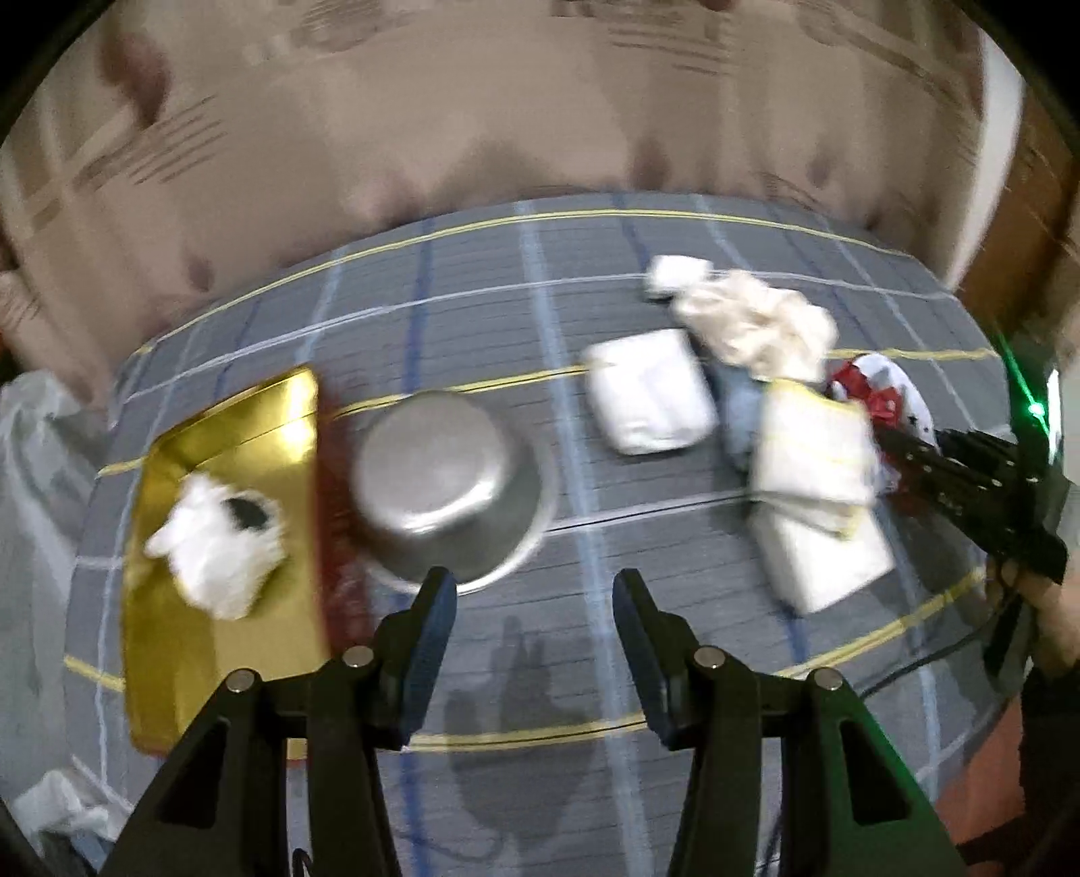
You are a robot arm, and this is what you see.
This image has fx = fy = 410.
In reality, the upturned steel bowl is 0.114 meters wide.
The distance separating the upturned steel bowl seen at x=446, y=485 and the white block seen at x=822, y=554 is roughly 0.197 meters.
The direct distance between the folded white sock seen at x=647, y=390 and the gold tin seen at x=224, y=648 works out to 0.315 meters.
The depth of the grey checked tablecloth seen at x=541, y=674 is 0.184 meters.
